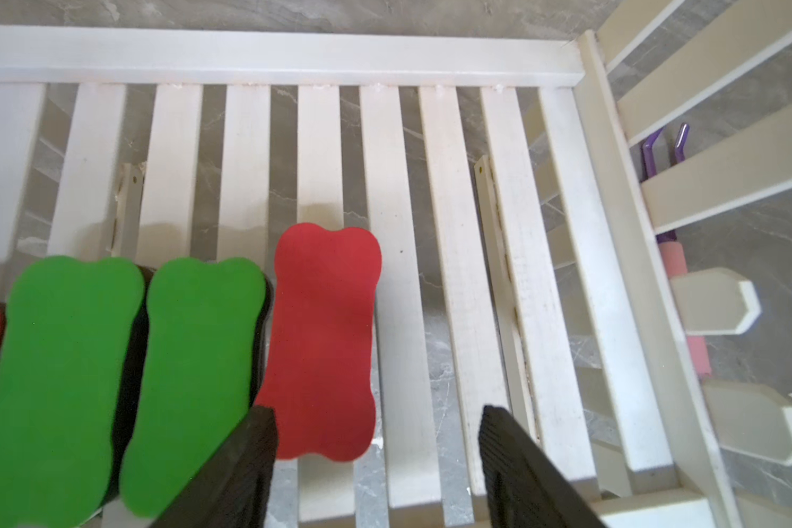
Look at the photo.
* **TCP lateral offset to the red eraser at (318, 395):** left: 17 millimeters
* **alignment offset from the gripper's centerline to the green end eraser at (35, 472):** left: 93 millimeters, down: 13 millimeters
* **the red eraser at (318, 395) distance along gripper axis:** 15 millimeters
